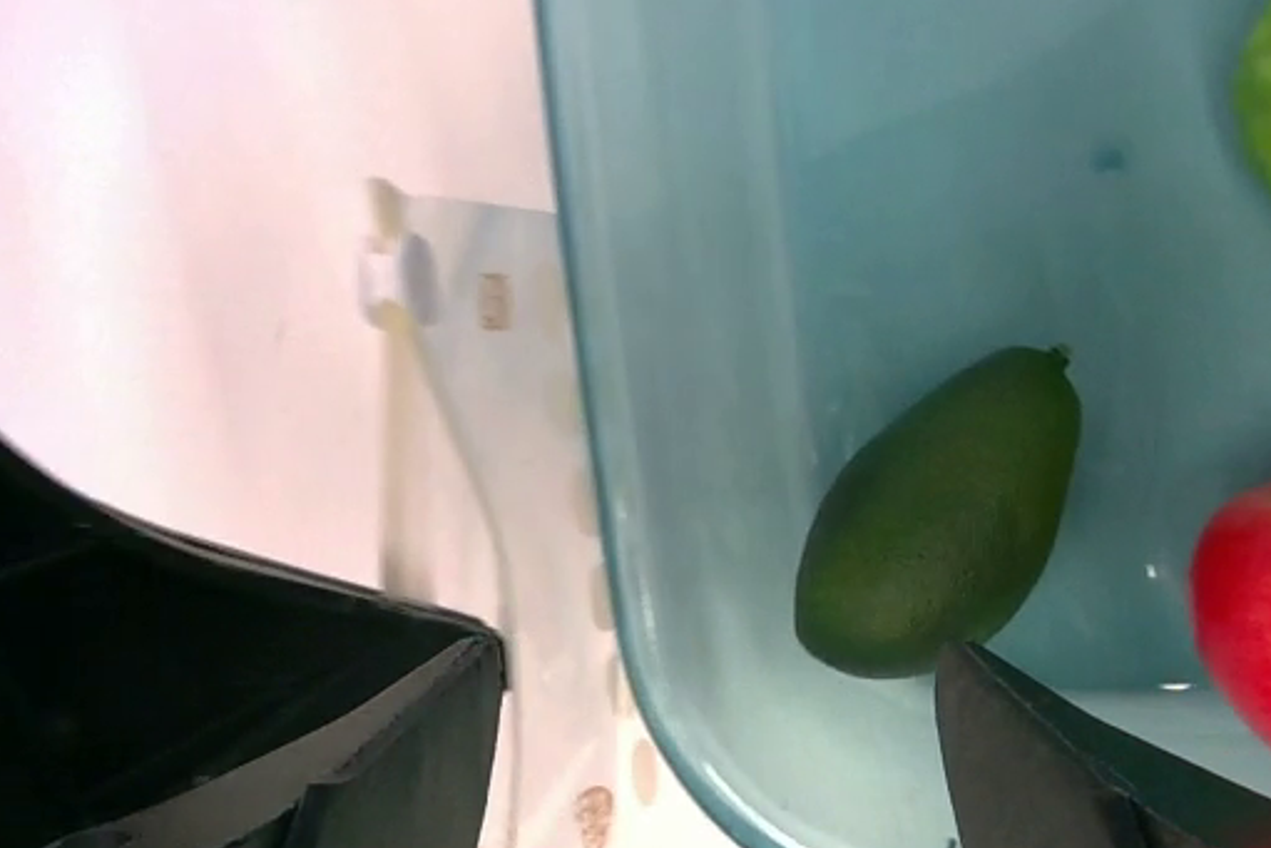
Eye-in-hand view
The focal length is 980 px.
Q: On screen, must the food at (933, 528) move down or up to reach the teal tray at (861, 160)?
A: up
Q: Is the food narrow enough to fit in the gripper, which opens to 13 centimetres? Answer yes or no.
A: yes
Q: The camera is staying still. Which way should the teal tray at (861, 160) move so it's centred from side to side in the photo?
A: left
